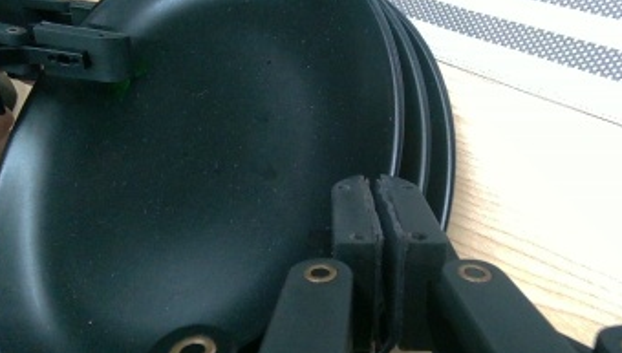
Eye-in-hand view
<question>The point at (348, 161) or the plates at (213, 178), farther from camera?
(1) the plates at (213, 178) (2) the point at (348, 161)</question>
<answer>1</answer>
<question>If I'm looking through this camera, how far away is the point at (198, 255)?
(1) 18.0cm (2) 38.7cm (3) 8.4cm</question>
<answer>1</answer>
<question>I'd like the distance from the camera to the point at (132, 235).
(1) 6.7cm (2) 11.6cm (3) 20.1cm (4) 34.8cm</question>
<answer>3</answer>
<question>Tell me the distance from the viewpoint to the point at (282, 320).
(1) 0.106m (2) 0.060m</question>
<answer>2</answer>
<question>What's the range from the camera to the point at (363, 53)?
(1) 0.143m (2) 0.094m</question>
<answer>1</answer>
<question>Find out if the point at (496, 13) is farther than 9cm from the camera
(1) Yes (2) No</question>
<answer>1</answer>
